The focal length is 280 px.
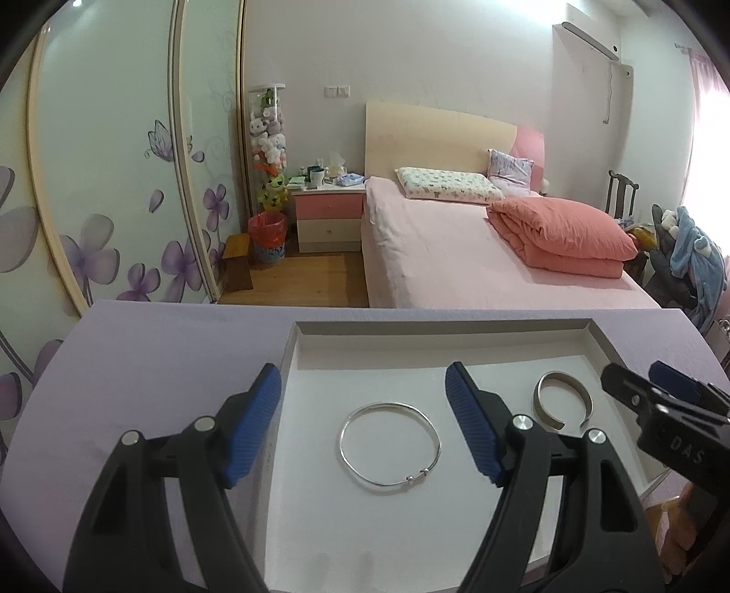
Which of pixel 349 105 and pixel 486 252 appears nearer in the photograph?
pixel 486 252

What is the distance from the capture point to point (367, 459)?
170 millimetres

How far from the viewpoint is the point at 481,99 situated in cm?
157.3

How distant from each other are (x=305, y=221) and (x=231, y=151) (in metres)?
0.723

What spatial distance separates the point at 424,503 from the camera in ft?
0.470

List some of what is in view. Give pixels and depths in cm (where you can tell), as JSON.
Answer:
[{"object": "cuff", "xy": [565, 400], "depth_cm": 19.9}, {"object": "tray", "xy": [437, 325], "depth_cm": 24.3}, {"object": "thin bangle", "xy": [390, 450]}]

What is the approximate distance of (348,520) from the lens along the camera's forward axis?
0.439 ft

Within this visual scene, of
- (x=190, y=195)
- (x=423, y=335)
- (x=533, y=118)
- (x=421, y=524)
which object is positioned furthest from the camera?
(x=533, y=118)

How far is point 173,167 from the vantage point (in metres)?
0.948

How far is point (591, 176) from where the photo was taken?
6.162 feet

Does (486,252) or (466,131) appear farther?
(466,131)

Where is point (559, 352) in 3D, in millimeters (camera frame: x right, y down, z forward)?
(211, 60, 246)

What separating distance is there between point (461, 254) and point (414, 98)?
4.384ft

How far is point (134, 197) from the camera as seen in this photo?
724 mm

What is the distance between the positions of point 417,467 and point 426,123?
2.038 metres

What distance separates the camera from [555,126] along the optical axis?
5.371ft

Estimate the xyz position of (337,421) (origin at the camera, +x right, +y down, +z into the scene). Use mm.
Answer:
(-20, 92, 194)

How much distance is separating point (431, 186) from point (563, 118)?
161.3 centimetres
